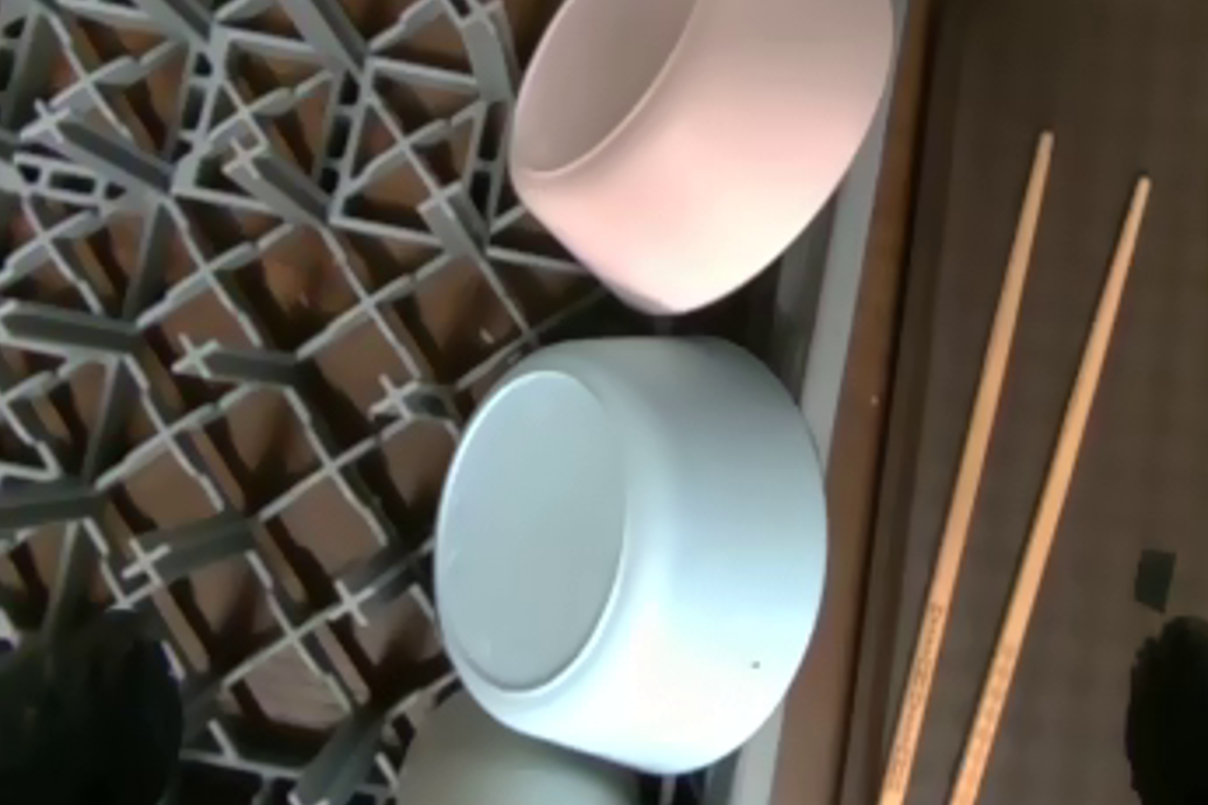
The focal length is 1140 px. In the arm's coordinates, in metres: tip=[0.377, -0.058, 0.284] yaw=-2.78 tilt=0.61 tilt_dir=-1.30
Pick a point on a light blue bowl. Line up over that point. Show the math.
Light blue bowl: pixel (628, 551)
Where the gripper would land: (584, 535)
Offset right in the image ≈ 0.010 m
Offset up in the image ≈ -0.003 m
Image right, in the arm's axes = (cos(yaw), sin(yaw)) = (cos(-2.78), sin(-2.78)) = (-0.935, -0.354)
Image up, in the arm's axes = (-sin(yaw), cos(yaw)) = (0.354, -0.935)
Move = offset right × image right + offset up × image up = 0.010 × (-0.935, -0.354) + (-0.003) × (0.354, -0.935) = (-0.010, -0.001) m
Goal = tip + move = (0.377, -0.058) + (-0.010, -0.001) = (0.367, -0.059) m
Length of the move = √((-0.010)² + (-0.001)²) = 0.010 m
Already lined up (within 0.02 m)? 0.010 < 0.02, so yes
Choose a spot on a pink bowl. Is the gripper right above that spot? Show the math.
Pink bowl: pixel (702, 106)
Where the gripper would land: (584, 535)
Offset right in the image ≈ 0.026 m
Offset up in the image ≈ 0.102 m
Image right, in the arm's axes = (cos(yaw), sin(yaw)) = (cos(-2.78), sin(-2.78)) = (-0.935, -0.354)
Image up, in the arm's axes = (-sin(yaw), cos(yaw)) = (0.354, -0.935)
Move = offset right × image right + offset up × image up = 0.026 × (-0.935, -0.354) + 0.102 × (0.354, -0.935) = (0.012, -0.105) m
Goal = tip + move = (0.377, -0.058) + (0.012, -0.105) = (0.389, -0.163) m
Length of the move = √(0.012² + (-0.105)²) = 0.106 m
Lined up (within 0.02 m)? 0.106 ≥ 0.02, so no
